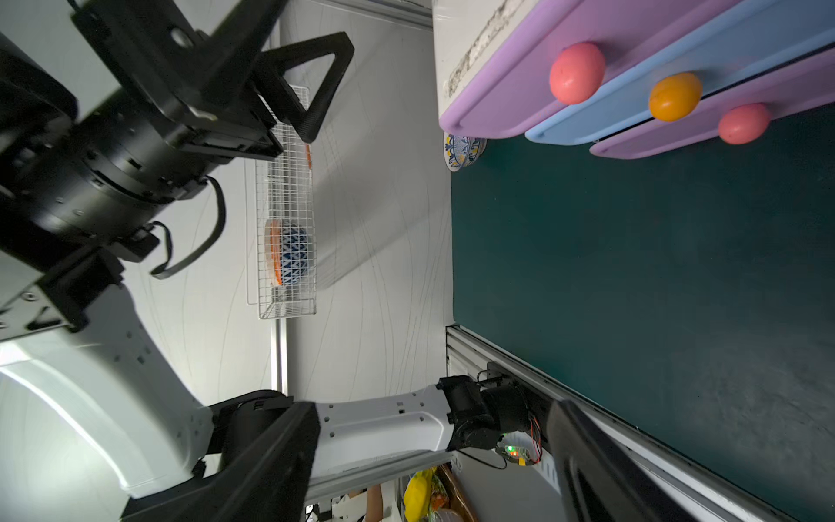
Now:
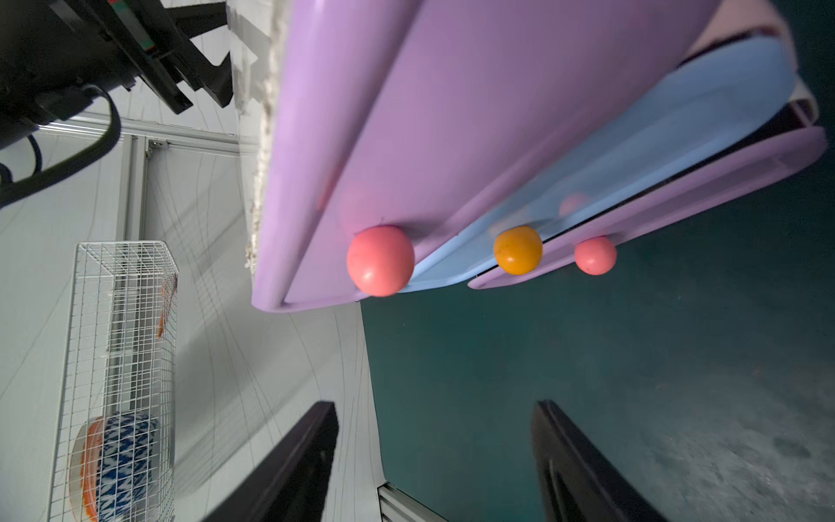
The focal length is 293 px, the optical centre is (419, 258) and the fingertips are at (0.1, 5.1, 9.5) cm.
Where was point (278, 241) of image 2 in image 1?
[511, 46]
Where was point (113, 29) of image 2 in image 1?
out of view
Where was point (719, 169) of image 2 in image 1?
out of view
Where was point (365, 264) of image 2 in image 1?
[568, 72]
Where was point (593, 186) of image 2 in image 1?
[778, 31]
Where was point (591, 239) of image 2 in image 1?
[745, 106]
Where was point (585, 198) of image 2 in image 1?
[765, 46]
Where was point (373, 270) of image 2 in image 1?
[573, 78]
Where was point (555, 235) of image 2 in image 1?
[711, 93]
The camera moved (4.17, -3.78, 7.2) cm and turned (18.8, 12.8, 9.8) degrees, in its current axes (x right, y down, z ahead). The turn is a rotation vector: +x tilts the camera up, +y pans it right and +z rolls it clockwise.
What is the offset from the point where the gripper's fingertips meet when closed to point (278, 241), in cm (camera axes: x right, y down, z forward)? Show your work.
Match in image 1: (511, 46)
Lens distortion: small
Without the rotation = (511, 46) rotated by (-18.8, -12.8, -9.8) degrees = (411, 167)
Shift in x = 411 - 278 = 133 px
Pixels from centre = 411 - 419 = -8 px
Depth = (focal length × move right - pixels from centre × move ahead) / shift = (293 × 4.17 - (-8) × 7.2) / 133 = (1221.81 - (-57.6)) / 133 = 1279.41 / 133 = 9.6 cm
Right of the camera = (x - centre x) × depth / focal length = (278 - 419) × 9.6 / 293 = -4.6 cm
Down from the camera = (y - centre y) × depth / focal length = (241 - 258) × 9.6 / 293 = -0.6 cm
From the fingertips = (right, down, depth) - fingertips = (-4.6, -0.6, 9.6) - (0.1, 5.1, 9.5) = (-4.7, -5.7, 0.1) cm
Would closing now pinch that exact spot? no
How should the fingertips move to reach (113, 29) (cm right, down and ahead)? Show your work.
Match in image 1: out of view, so can't triangulate
Depth by eye ≈ 15.5 cm
Right of the camera ≈ -16.3 cm
Down from the camera ≈ -11.3 cm
From the fingertips = (right, down, depth) - fingertips = (-16.3, -11.3, 15.5) - (0.1, 5.1, 9.5) = (-16.4, -16.4, 6.0) cm
Would closing now pinch that exact spot? no
